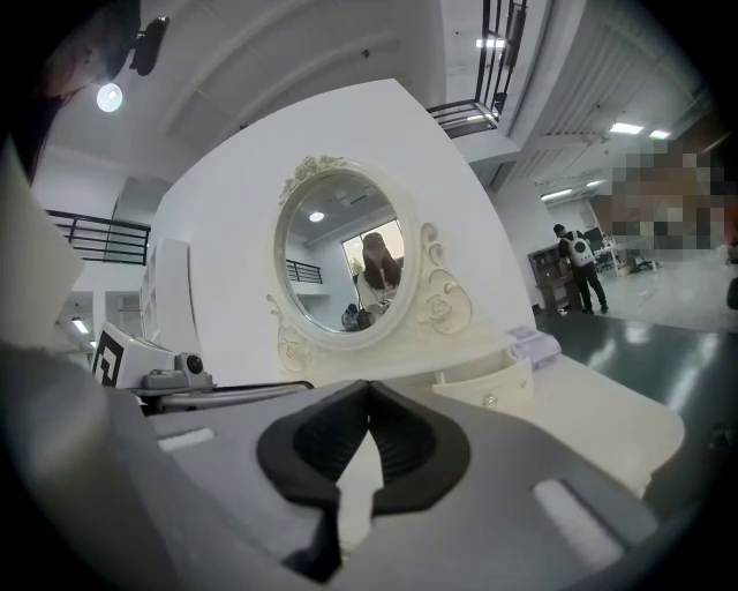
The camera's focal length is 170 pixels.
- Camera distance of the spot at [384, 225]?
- about 518 millimetres
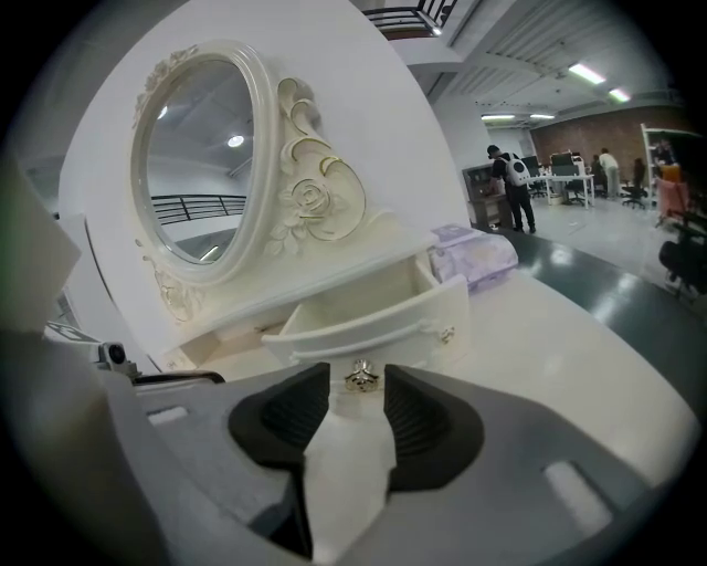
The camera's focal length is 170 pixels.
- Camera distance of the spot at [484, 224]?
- about 2577 millimetres
